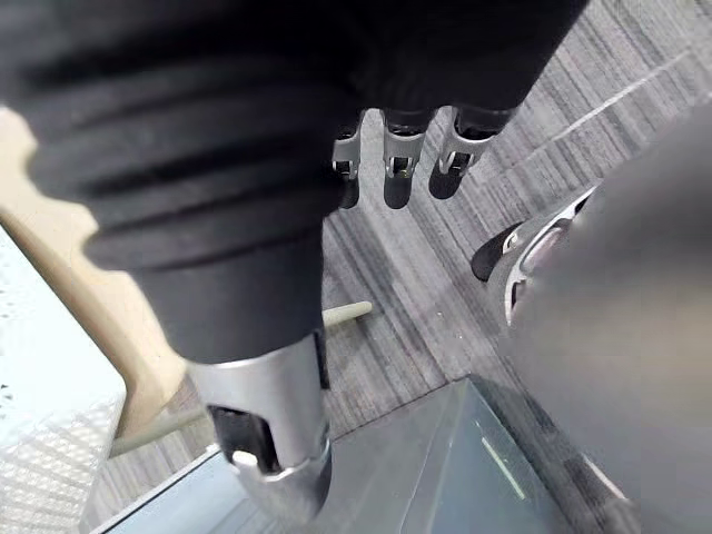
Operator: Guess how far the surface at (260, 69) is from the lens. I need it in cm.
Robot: Approximately 4.0 cm.
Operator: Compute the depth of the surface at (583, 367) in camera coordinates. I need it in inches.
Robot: Approximately 4.7 in.
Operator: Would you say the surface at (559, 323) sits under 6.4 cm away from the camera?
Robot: No.
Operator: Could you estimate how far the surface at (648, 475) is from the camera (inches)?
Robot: Approximately 4.1 in.
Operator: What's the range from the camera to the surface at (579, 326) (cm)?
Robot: Approximately 12.2 cm.
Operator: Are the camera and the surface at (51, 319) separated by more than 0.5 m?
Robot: No.
